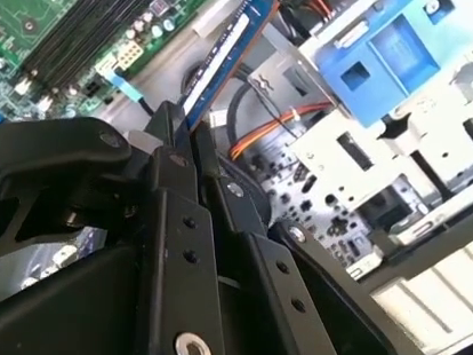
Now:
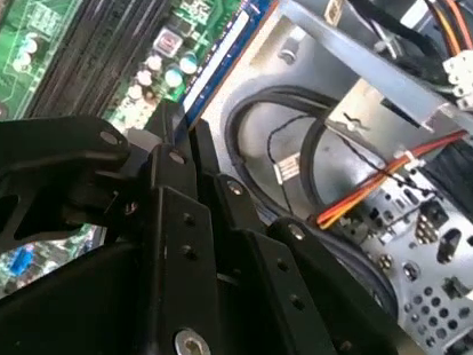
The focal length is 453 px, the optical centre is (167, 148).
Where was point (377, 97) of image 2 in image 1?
[283, 68]
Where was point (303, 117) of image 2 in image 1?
[237, 81]
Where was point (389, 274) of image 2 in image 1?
[270, 201]
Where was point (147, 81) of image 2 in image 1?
[140, 28]
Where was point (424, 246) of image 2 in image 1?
[296, 184]
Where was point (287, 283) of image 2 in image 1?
on the gripper
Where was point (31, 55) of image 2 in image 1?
out of view
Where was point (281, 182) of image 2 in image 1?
[213, 127]
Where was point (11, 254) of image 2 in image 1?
hidden
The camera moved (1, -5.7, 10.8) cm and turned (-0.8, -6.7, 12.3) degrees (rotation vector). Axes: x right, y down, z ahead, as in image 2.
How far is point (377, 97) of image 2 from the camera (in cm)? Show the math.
Match in image 1: (283, 68)
Lens distortion: small
Corrected for the turn = (283, 68) rotated by (0.8, 6.7, -12.3) degrees = (320, 29)
Parallax in y = 29 - 97 = -68 px
Pixels from centre = 29 - 148 = -119 px
Depth = (focal length × move down - pixels from centre × move ahead) / parallax = (453 × (-5.7) - (-119) × 10.8) / (-68) = (-2582.1 - (-1285.2)) / (-68) = -1296.9 / (-68) = 19.1 cm
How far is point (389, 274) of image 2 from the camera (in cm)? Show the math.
Match in image 1: (270, 201)
Lens distortion: small
Corrected for the turn = (270, 201) rotated by (0.8, 6.7, -12.3) degrees = (336, 167)
Parallax in y = 167 - 274 = -107 px
Pixels from centre = 167 - 148 = 19 px
Depth = (focal length × move down - pixels from centre × move ahead) / parallax = (453 × (-5.7) - 19 × 10.8) / (-107) = (-2582.1 - 205.2) / (-107) = -2787.3 / (-107) = 26.0 cm
